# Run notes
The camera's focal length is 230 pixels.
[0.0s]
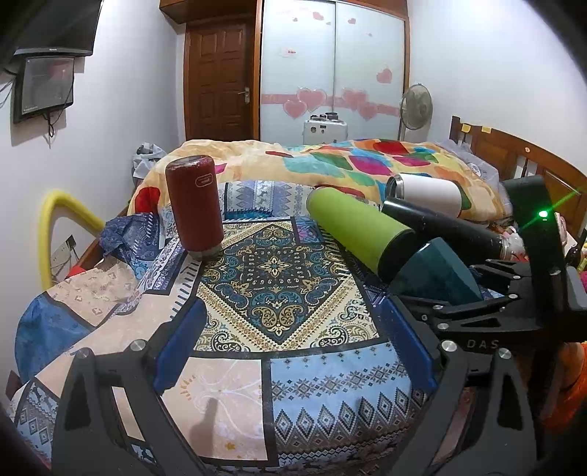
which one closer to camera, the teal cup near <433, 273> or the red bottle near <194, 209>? The teal cup.
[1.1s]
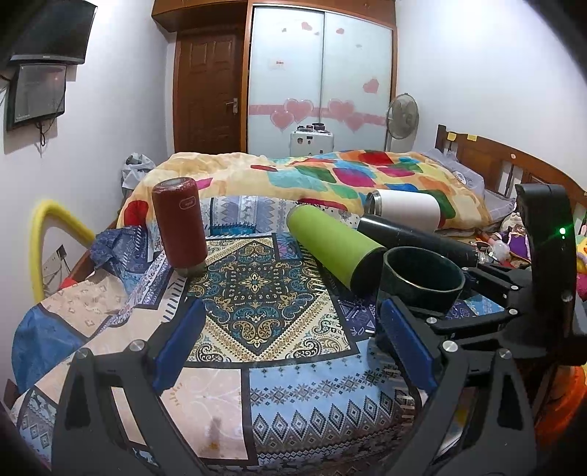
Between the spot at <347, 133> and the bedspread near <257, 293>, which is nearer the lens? The bedspread near <257, 293>.
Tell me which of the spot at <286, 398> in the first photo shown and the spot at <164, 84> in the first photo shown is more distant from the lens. The spot at <164, 84> in the first photo shown.
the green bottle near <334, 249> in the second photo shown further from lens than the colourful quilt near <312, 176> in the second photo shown No.
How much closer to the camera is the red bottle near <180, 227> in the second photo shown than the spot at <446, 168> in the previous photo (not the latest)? 0.595 m.
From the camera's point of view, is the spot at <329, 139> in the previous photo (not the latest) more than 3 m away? No.
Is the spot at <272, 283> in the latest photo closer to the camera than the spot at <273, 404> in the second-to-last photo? No.
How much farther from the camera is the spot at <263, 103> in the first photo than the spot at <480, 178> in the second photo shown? 0.890 m.
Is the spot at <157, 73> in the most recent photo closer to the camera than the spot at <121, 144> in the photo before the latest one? No.
